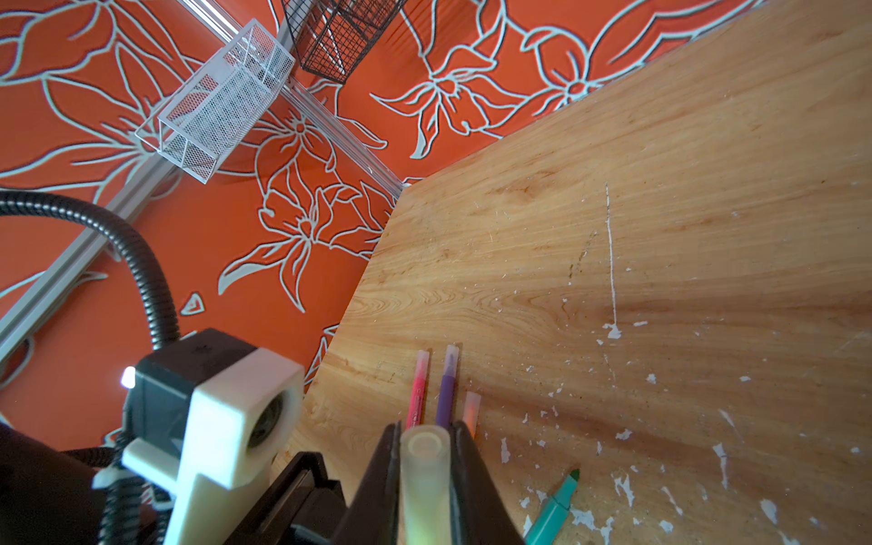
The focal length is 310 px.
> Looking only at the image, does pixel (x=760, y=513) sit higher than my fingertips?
no
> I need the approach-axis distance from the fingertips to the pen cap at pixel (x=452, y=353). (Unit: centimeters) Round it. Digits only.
23
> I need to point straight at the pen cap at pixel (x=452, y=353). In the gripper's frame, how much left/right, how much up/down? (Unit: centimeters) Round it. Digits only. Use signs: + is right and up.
+3, -17
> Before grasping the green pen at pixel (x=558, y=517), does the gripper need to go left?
no
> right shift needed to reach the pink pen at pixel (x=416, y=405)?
no
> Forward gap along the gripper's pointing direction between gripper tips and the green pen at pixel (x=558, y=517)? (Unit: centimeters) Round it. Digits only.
6
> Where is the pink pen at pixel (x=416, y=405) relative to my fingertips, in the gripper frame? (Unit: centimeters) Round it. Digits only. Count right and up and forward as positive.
-2, -23, +20
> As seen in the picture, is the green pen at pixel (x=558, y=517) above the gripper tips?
no
